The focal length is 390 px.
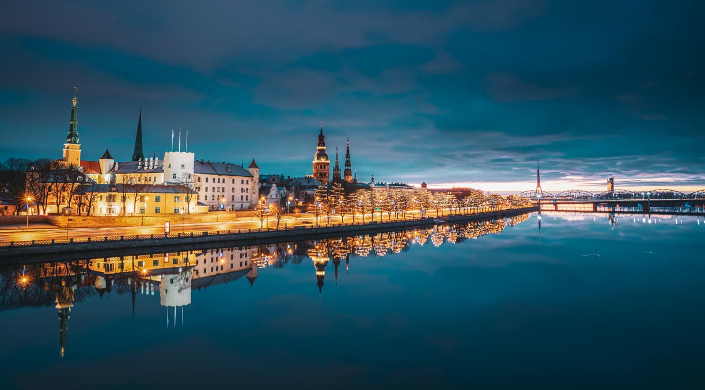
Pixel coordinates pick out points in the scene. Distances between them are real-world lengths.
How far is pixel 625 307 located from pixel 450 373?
13.9m

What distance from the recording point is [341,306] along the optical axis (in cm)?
2206

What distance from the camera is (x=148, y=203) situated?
2099 inches

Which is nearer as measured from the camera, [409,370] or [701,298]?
[409,370]

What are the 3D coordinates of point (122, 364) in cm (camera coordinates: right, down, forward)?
(-826, 610, 1402)

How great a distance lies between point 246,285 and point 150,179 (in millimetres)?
47782

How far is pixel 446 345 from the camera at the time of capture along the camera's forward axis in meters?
16.2

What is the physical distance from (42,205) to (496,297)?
195 ft

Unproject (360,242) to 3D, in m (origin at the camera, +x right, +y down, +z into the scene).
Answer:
(1.07, 6.07, 50.03)

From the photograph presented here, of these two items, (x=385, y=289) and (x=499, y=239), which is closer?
(x=385, y=289)

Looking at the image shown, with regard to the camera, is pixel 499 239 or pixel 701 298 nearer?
pixel 701 298

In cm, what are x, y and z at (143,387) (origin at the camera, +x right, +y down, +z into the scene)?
(-663, 611, 1234)

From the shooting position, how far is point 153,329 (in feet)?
58.0

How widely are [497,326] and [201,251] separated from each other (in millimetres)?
29456

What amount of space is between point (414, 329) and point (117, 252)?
2902cm

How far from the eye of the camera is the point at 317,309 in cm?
2147

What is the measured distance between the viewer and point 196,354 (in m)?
15.0

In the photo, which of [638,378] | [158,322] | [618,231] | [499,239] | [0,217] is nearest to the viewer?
[638,378]

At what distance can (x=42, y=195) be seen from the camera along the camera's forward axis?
5156cm

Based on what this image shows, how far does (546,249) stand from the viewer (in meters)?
46.2

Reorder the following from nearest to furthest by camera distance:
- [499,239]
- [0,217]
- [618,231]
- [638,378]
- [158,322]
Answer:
[638,378] → [158,322] → [0,217] → [499,239] → [618,231]

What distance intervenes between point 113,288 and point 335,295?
13.7m

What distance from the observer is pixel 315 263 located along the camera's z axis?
34.5 meters
